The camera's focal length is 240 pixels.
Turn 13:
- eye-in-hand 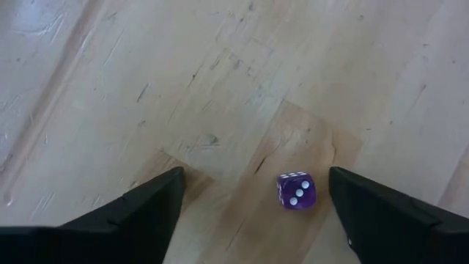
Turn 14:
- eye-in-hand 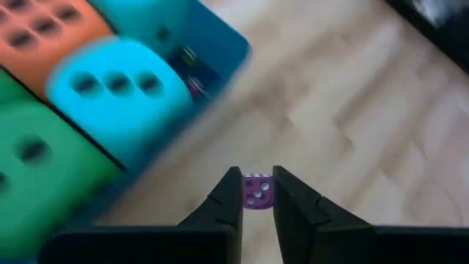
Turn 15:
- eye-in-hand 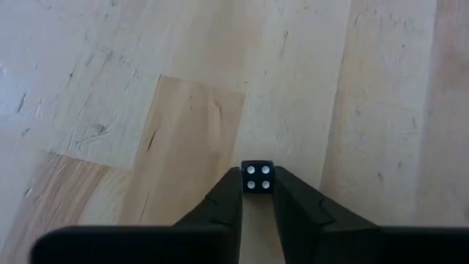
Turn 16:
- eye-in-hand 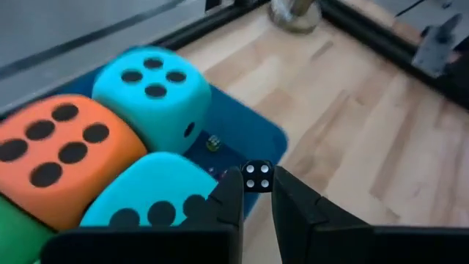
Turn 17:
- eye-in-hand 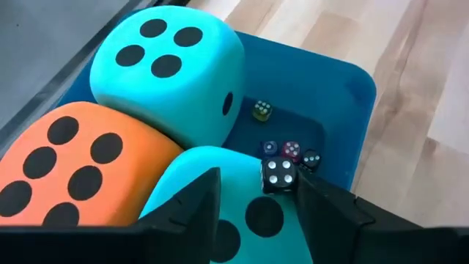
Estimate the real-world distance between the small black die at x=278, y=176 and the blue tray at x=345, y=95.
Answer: 0.097 m
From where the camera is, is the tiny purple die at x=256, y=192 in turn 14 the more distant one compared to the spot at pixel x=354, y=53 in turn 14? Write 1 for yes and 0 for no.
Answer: 0
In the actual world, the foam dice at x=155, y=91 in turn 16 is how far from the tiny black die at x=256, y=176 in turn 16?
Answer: 0.128 m
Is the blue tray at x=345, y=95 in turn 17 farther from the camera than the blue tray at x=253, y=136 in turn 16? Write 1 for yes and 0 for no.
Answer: 0
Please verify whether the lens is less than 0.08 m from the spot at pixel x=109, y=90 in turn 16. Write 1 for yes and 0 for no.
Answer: 0
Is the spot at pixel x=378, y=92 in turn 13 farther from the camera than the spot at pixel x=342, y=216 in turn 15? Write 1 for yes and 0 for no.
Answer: 1
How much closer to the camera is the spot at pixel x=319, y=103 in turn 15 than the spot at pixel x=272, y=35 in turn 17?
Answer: 0.134 m
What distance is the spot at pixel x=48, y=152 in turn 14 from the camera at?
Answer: 0.150 m
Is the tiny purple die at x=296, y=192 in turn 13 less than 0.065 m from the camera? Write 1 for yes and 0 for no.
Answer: 0
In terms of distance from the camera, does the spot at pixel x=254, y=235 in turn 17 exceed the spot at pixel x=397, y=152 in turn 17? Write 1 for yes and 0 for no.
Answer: 0
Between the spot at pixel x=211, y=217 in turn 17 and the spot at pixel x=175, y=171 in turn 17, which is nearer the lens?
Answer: the spot at pixel x=211, y=217 in turn 17
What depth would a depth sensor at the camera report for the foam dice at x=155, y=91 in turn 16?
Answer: 0.190 m
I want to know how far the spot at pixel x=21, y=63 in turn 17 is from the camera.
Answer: 1.392 m
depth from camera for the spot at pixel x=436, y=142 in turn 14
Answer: 0.335 m
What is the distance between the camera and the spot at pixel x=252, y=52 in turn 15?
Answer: 0.115 m
